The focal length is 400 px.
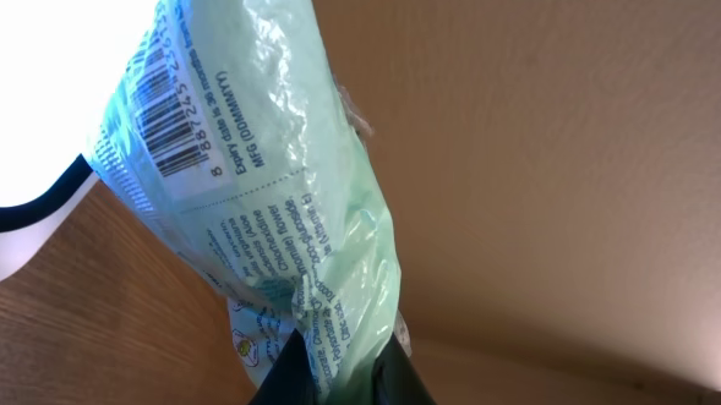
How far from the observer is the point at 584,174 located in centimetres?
26.9

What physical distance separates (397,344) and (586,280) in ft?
1.268

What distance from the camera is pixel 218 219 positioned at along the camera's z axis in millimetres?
72

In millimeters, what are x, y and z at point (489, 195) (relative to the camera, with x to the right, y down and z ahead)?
(101, -6, 317)

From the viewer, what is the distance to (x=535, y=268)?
0.402 metres

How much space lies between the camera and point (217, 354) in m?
0.394

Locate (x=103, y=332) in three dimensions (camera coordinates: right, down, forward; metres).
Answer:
(-0.149, 0.075, 0.224)

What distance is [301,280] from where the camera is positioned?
7.4 cm

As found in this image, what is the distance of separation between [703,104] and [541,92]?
0.076 m

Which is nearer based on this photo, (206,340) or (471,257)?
(206,340)

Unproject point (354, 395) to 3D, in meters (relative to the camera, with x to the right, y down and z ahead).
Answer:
(-0.001, 0.036, 0.075)

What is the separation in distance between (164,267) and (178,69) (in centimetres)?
24.4

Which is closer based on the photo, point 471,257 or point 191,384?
point 191,384

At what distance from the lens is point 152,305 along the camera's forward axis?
26.7 centimetres

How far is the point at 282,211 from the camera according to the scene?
0.229 feet

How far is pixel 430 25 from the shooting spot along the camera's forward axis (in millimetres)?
200

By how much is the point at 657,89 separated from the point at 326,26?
0.570ft

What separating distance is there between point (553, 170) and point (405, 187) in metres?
0.113

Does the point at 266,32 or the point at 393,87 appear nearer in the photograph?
the point at 266,32

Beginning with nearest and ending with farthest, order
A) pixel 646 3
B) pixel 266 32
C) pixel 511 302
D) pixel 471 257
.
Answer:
pixel 266 32, pixel 646 3, pixel 471 257, pixel 511 302

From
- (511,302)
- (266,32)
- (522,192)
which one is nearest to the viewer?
(266,32)

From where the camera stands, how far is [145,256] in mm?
248
